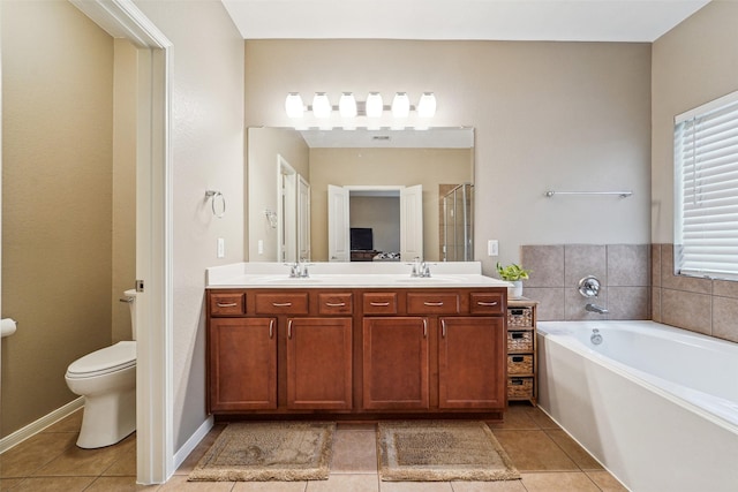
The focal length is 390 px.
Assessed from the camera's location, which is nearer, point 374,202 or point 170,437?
point 170,437

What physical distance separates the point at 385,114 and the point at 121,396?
2476 millimetres

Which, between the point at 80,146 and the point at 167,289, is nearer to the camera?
the point at 167,289

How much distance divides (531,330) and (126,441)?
8.25 ft

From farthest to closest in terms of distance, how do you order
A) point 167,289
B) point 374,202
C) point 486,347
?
point 374,202, point 486,347, point 167,289

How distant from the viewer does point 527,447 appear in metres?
2.11

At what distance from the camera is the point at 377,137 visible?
2861mm

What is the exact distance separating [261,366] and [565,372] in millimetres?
1792

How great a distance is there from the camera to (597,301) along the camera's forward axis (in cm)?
287

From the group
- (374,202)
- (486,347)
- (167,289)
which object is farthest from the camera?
(374,202)

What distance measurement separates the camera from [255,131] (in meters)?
2.87

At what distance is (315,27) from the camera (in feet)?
8.86

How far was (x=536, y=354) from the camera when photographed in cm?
256

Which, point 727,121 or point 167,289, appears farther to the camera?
point 727,121

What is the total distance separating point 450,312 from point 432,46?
195cm

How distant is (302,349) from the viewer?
7.53 feet

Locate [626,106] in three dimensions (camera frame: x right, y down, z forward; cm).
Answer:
(192, -104, 289)

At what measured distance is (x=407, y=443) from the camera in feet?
6.96

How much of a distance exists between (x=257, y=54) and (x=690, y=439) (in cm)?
327

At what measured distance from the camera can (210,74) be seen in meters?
2.29

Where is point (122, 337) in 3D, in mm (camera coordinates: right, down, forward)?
(-1804, 668, 2832)

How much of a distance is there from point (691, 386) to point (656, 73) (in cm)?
219

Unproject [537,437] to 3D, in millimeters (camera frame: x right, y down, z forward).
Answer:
(966, 1095, 2211)
